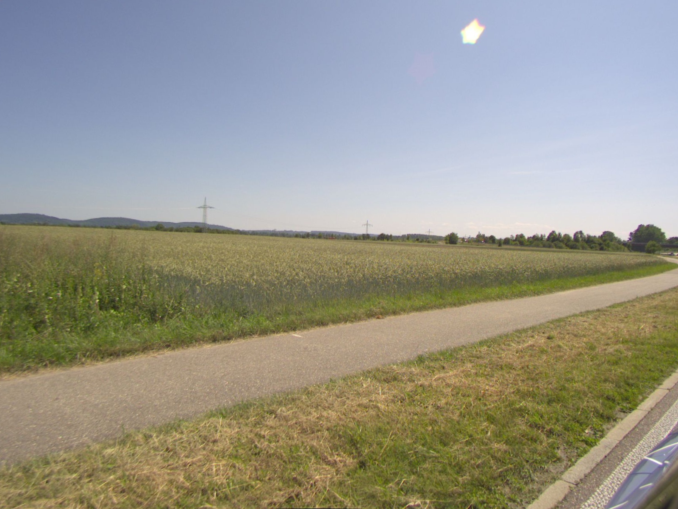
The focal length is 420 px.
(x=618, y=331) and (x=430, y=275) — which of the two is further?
(x=430, y=275)

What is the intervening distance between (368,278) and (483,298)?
3.74m

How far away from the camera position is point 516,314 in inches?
443

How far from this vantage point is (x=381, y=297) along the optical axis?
11.7 meters

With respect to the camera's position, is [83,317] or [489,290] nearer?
[83,317]

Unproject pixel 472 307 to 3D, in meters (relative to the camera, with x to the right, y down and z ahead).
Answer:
(3.83, 1.45, 12.31)

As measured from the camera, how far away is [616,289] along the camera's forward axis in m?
18.8

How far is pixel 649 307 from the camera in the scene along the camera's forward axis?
11.9 m

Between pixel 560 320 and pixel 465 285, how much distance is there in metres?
5.55

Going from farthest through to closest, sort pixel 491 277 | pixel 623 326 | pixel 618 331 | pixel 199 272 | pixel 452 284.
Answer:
pixel 491 277 > pixel 452 284 > pixel 199 272 > pixel 623 326 > pixel 618 331

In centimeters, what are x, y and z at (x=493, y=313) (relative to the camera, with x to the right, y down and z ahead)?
(403, 149, 1121)

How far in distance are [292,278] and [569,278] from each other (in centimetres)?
1700

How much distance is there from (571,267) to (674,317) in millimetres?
14578

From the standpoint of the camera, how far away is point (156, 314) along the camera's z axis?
8346mm

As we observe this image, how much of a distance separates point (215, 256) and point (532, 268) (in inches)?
621

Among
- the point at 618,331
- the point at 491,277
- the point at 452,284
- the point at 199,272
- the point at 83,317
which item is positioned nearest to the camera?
the point at 83,317

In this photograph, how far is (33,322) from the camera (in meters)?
7.13

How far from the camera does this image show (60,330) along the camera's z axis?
6.46m

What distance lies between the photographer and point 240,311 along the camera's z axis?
947cm

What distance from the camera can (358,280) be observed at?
13095mm

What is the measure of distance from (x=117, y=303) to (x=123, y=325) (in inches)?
83.9

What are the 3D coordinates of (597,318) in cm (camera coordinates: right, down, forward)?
(593, 142, 997)

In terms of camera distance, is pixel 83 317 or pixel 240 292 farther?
pixel 240 292
